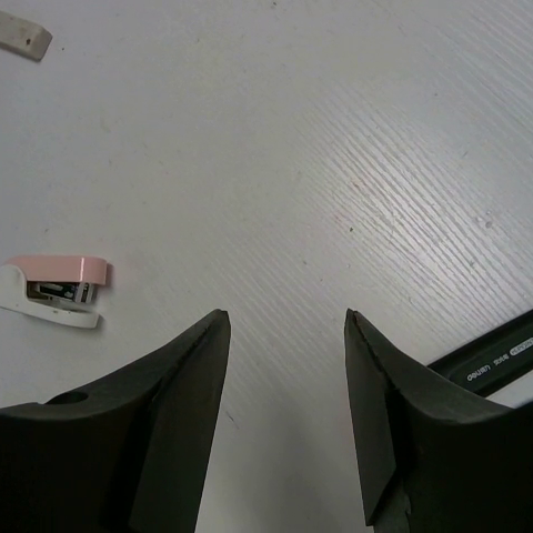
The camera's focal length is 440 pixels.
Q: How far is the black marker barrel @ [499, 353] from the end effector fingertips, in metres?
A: Roughly 0.121 metres.
